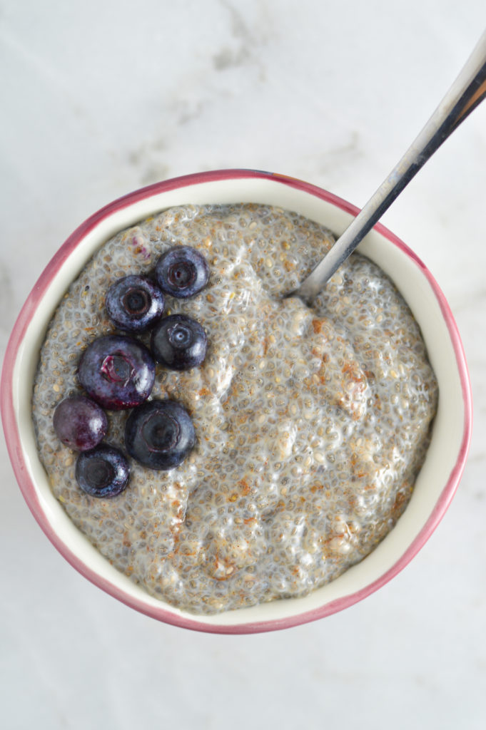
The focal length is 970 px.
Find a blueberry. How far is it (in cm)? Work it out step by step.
Pixel: (117, 371)
Endpoints: (85, 350), (149, 394)
Apparent size = √((149 − 85)² + (394 − 350)²) = 78 px
Actual size ≈ 1.7 cm
Distance = focal length × actual size ÷ apparent size = 970 × 1.7 ÷ 78 = 21.1 cm
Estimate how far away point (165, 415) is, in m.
0.211
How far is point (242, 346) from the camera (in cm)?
22.2
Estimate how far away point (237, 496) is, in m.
0.220
